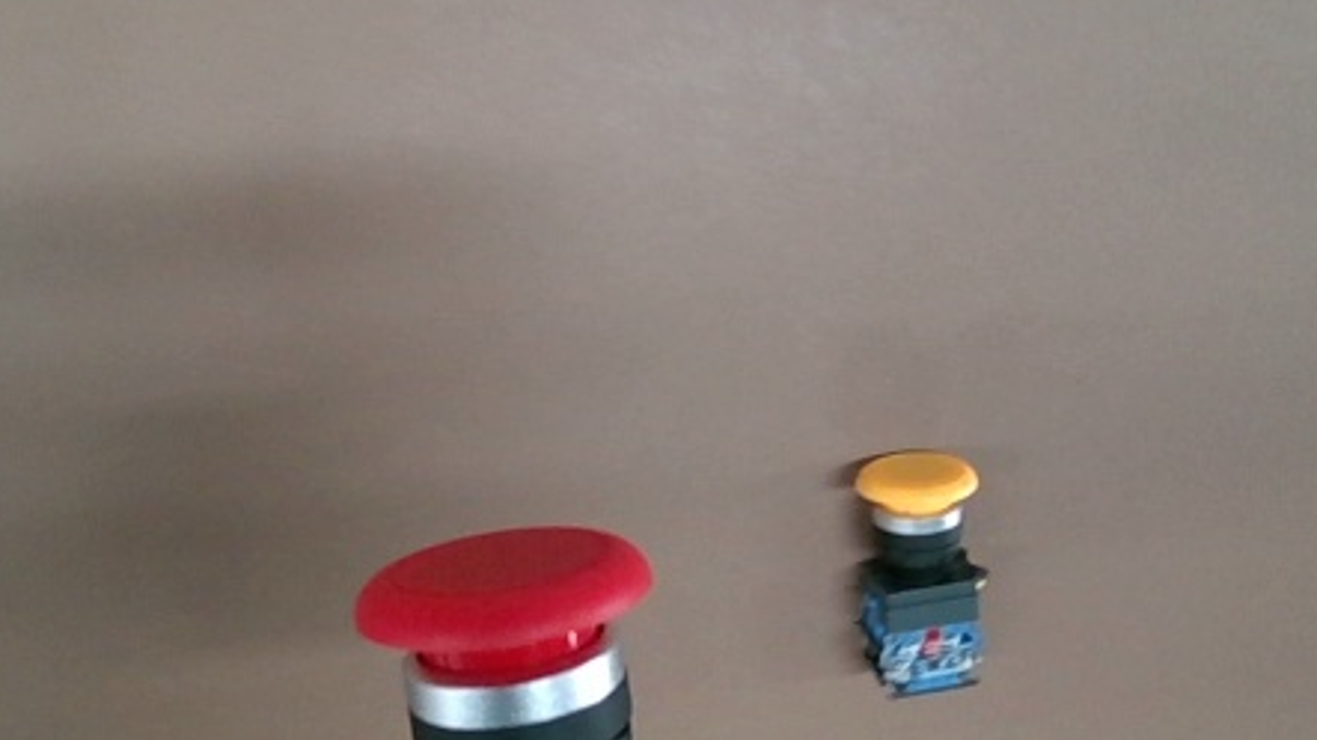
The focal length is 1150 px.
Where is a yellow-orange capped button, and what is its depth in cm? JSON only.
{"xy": [920, 578], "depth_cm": 38.1}
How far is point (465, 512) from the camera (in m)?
0.38
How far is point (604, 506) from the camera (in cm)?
38.6
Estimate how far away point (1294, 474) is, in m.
0.41
